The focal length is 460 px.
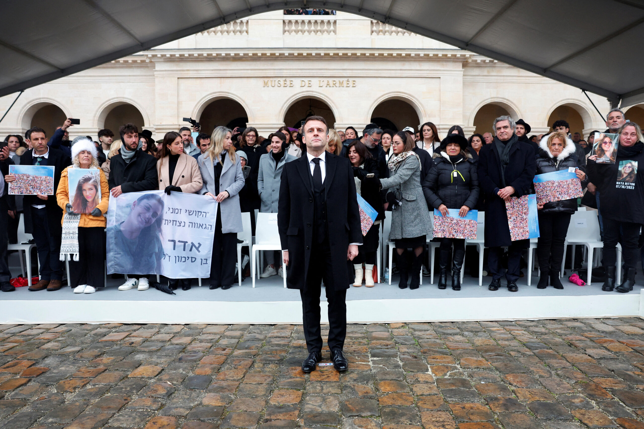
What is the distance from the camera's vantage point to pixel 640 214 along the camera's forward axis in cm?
582

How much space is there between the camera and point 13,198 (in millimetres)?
6902

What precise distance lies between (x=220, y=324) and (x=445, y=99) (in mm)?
15946

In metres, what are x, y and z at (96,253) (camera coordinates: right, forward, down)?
(-3.05, 6.18, 0.53)

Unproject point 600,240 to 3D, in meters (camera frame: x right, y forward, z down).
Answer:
(4.14, 6.79, 0.39)

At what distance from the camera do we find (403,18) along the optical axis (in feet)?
22.7

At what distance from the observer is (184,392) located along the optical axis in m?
3.52

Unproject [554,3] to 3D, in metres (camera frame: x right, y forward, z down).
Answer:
(2.60, 5.11, -2.37)

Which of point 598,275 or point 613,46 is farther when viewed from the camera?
point 598,275

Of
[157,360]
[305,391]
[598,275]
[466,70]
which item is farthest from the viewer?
[466,70]

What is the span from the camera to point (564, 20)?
544 cm

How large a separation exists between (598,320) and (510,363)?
2167 millimetres

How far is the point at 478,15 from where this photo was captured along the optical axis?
5.99m

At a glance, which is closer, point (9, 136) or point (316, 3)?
point (316, 3)

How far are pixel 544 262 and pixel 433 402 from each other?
3.66 meters

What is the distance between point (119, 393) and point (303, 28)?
17511 mm

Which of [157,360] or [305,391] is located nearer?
[305,391]

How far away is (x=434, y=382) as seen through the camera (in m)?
3.65

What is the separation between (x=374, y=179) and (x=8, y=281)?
5288 mm

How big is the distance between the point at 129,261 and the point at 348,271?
3576mm

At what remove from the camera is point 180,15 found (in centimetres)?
628

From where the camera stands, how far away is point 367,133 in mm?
7625

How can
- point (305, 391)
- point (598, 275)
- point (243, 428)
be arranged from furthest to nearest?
point (598, 275) > point (305, 391) > point (243, 428)
